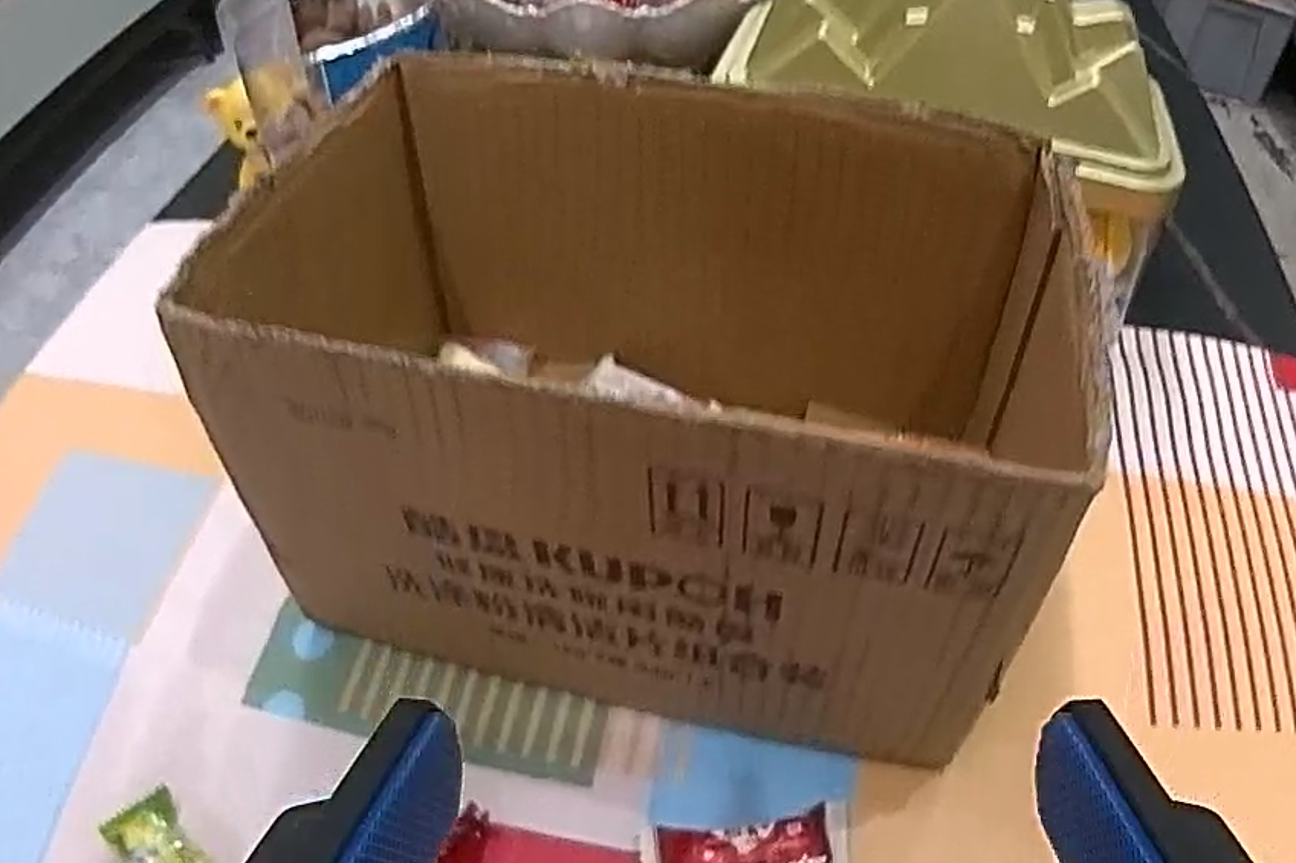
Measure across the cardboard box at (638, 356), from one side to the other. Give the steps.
Real size ≈ 19.9 cm
Opposite edges: (570, 687), (695, 81)
Size in the image = sqrt((695 - 570)^2 + (687 - 81)^2) = 619 px
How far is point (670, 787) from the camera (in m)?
0.290
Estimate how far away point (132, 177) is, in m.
1.250
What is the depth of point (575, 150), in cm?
31.2
